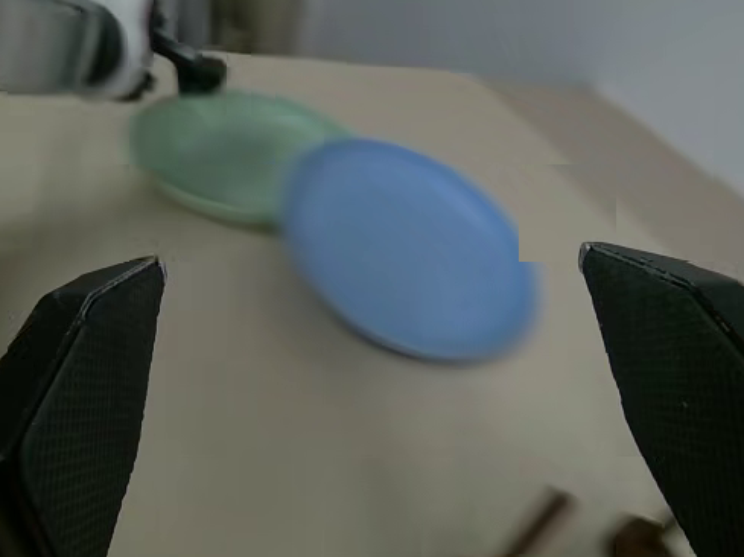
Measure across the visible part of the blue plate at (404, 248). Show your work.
Actual size: about 18.5 cm
Edge pixels: (299, 164), (516, 338)
Size in the image = sqrt((516 - 299)^2 + (338 - 164)^2) = 278 px
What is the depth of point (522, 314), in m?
0.394
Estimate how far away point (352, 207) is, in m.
0.445
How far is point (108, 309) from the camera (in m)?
0.077
